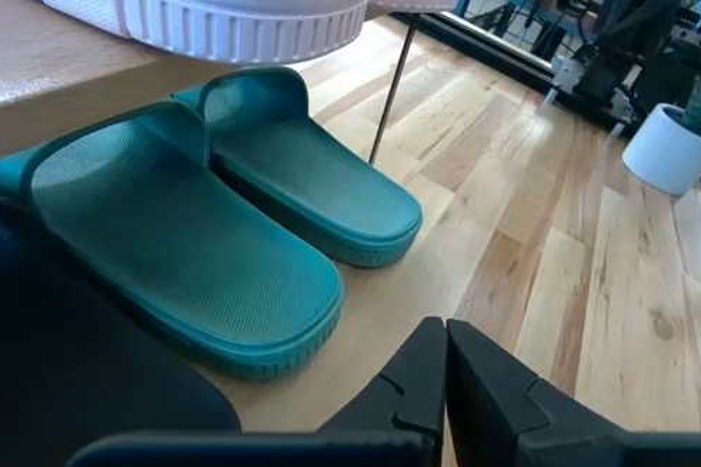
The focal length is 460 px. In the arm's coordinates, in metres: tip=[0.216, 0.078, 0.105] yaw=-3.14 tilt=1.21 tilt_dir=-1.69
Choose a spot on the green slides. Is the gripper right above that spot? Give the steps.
Green slides: pixel (222, 214)
Where the gripper would land: below the picture
Gap right in the picture ≈ -0.093 m
Gap up in the picture ≈ 0.156 m
Picture right, in the arm's axes = (cos(yaw), sin(yaw)) = (cos(-3.14), sin(-3.14)) = (-1.000, -0.002)
Picture up, in the arm's axes = (-sin(yaw), cos(yaw)) = (0.002, -1.000)
Move = gap right * picture right + gap up * picture up = -0.093 * (-1.000, -0.002) + 0.156 * (0.002, -1.000) = (0.093, -0.156) m
New position = tip + move = (0.216, 0.078) + (0.093, -0.156) = (0.309, -0.078) m
Length of the move = sqrt(0.093^2 + (-0.156)^2) = 0.182 m
Lined up (within 0.02 m)? 0.182 >= 0.02, so no
